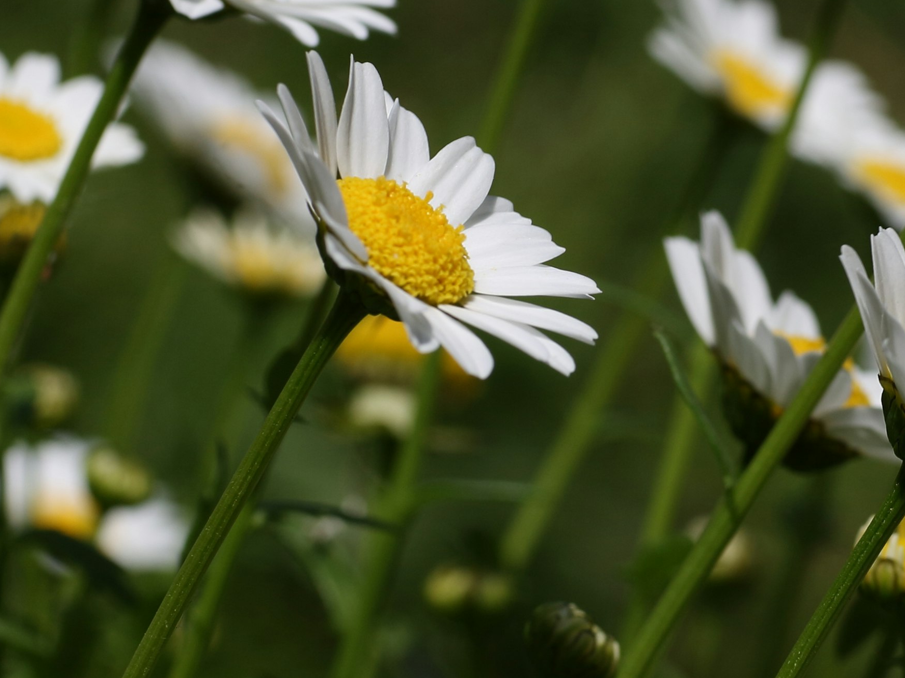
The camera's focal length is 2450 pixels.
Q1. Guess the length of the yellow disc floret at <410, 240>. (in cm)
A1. 1.2 cm.

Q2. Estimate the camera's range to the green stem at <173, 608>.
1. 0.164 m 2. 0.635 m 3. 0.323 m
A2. 1. 0.164 m

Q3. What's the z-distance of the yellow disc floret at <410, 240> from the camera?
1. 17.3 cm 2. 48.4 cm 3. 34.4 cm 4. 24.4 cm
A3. 1. 17.3 cm

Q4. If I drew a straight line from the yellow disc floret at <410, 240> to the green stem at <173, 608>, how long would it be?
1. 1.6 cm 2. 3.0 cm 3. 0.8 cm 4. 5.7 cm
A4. 2. 3.0 cm

